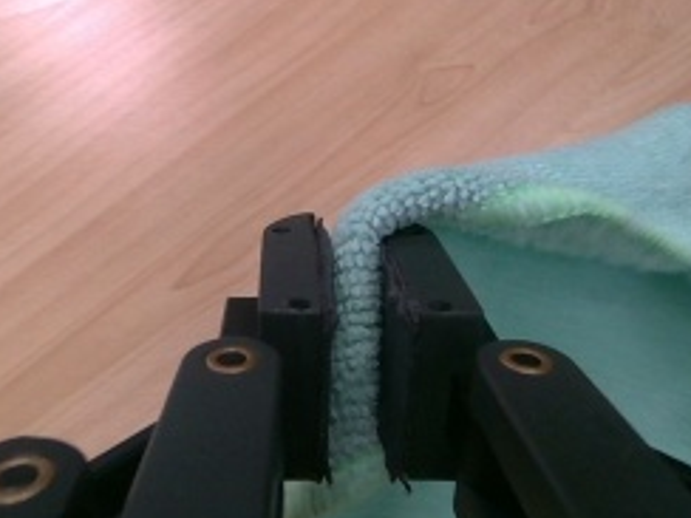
So how far away from us is point <412, 43> in this picture? Measure in cm. Number only. -> 27.5
What is the distance between the camera and point <587, 69>? Measure in cm. Number only. -> 26.7
How much extra depth does point <21, 140> have over point <669, 431>? Measure in cm. Number only. -> 6.1
How far is it from point <522, 7> over to point <652, 43>? Measure in cm. Number only. -> 5.7
Please tell me the depth of point <652, 43> as seen from the camera. Measure in cm. Number only. -> 27.4
How far does the camera sit from point <522, 7>? Measure in cm. Number only. -> 28.6
